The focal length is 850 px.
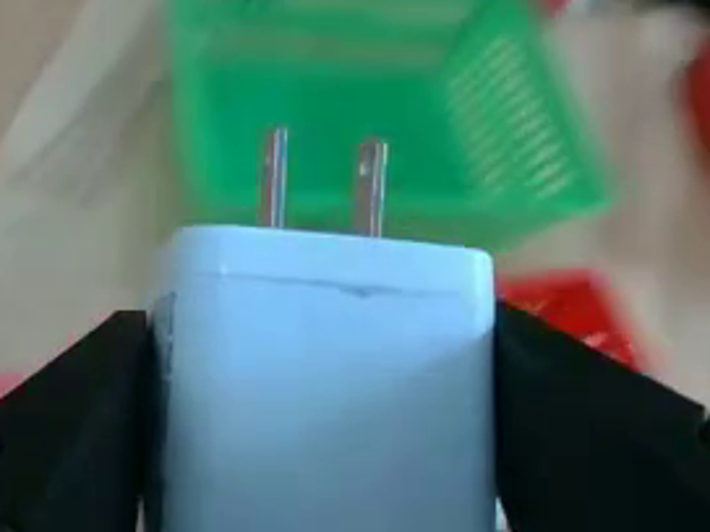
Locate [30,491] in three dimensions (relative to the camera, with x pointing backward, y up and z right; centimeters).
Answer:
(-6.2, -1.7, -2.4)

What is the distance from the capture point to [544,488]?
8.9 centimetres

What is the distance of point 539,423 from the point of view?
8.9cm

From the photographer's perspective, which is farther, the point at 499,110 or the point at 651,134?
the point at 651,134

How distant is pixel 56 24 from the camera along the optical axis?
0.32 m

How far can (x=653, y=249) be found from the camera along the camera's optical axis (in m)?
0.39

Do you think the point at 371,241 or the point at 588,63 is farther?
the point at 588,63

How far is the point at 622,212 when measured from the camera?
1.297 ft

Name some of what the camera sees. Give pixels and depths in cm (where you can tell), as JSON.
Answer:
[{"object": "white plug-in charger block", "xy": [330, 439], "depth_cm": 9.4}, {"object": "prongs", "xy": [371, 191]}]

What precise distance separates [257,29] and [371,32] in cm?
4.9

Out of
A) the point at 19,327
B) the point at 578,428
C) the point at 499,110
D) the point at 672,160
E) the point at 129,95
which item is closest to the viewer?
the point at 578,428

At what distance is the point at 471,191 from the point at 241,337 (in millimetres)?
276

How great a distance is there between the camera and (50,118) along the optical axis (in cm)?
29.9

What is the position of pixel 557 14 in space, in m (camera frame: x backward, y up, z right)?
(-0.446, 0.130, 0.103)

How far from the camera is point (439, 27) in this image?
1.171ft

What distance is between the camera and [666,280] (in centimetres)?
38.6

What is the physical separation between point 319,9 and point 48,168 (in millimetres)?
123
